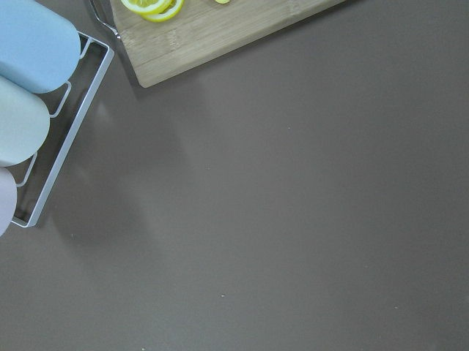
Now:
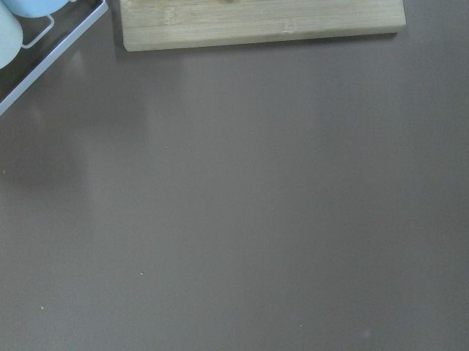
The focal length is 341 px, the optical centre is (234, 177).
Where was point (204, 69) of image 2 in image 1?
[222, 80]
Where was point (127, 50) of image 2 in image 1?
[144, 87]
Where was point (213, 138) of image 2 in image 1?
[251, 146]
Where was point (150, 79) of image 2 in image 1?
[174, 107]
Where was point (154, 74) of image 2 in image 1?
[176, 101]
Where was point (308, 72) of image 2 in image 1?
[329, 47]
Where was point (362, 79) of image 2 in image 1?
[389, 34]
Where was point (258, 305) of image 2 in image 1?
[345, 298]
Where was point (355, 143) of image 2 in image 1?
[401, 105]
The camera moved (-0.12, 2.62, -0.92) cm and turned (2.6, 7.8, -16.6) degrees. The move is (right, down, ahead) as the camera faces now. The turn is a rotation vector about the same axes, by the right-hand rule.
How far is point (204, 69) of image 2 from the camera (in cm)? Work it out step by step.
Same point in image 1: (222, 80)
Lens distortion: small
With the camera's turn undone = (222, 80) rotated by (-2.6, -7.8, 16.6) degrees = (202, 90)
Parallax in y = 90 - 69 = 21 px
Pixels from centre = 90 - 177 = -87 px
Depth = (focal length * move down - pixels from centre * move ahead) / parallax = (341 * 2.62 - (-87) * (-0.92)) / 21 = (893.42 - 80.04) / 21 = 813.38 / 21 = 38.7 cm
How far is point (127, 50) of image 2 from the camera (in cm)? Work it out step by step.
Same point in image 1: (144, 87)
Lens distortion: small
With the camera's turn undone = (144, 87) rotated by (-2.6, -7.8, 16.6) degrees = (123, 71)
Parallax in y = 71 - 50 = 21 px
Pixels from centre = 71 - 177 = -106 px
Depth = (focal length * move down - pixels from centre * move ahead) / parallax = (341 * 2.62 - (-106) * (-0.92)) / 21 = (893.42 - 97.52) / 21 = 795.9 / 21 = 37.9 cm
